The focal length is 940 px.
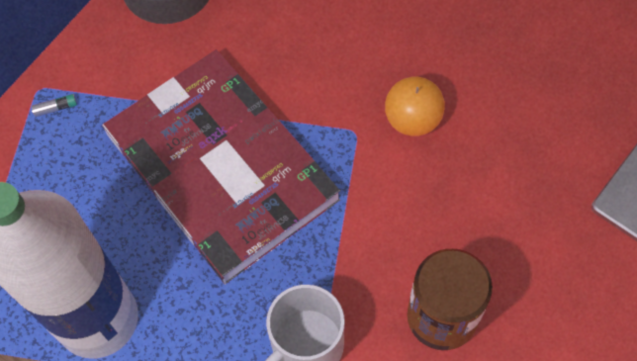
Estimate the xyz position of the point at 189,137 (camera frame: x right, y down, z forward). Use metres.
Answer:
(-0.144, -0.048, 1.050)

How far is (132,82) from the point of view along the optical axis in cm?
111.3

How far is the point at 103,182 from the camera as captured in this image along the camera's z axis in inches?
41.66

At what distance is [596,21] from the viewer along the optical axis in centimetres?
113.5

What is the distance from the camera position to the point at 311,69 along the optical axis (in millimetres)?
1115

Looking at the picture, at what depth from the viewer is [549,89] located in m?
1.096

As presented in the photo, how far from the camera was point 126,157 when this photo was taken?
1061 mm

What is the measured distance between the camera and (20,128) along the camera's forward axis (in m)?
1.091

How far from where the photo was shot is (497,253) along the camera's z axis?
101.2 cm

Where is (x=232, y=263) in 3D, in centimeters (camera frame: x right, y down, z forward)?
(-9.0, 8.8, 98.6)

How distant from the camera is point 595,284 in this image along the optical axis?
0.995m

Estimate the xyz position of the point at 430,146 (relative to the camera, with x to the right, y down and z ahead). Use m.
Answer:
(0.128, -0.038, 1.068)

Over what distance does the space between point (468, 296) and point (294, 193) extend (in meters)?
0.238
